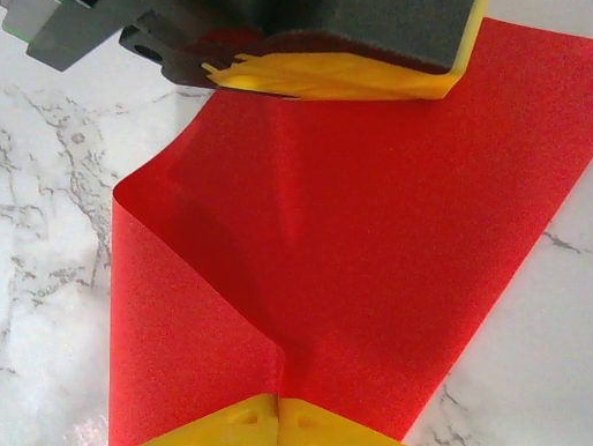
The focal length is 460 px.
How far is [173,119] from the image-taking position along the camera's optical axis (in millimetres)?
142

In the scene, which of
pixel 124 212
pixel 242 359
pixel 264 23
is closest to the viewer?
pixel 264 23

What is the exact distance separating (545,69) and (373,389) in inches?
3.38

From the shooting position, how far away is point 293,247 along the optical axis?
111 mm

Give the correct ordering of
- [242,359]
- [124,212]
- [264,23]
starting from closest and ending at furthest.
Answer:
1. [264,23]
2. [242,359]
3. [124,212]

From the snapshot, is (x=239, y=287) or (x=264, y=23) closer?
(x=264, y=23)

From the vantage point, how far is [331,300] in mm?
105

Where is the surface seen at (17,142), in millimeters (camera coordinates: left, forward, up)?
(98, 156, 28)

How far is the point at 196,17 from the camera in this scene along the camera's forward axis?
2.36 inches

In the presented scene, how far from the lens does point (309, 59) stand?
0.249 ft

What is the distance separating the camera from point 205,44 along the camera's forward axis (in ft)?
0.221

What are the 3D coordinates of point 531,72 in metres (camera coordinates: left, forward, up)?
(-0.056, 0.113, 0.036)

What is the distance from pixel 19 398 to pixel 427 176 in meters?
0.124

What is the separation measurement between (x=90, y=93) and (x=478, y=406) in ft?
0.493

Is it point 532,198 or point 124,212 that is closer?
point 532,198

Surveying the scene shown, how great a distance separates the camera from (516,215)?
104mm

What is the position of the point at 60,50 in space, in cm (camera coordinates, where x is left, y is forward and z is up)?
(4.8, 9.1, 3.5)

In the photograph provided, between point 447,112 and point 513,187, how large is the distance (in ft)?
0.080

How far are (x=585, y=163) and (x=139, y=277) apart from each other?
0.110 meters

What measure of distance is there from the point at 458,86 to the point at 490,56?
0.45 inches

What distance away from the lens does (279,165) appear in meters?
0.120

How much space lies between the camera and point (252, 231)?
115mm
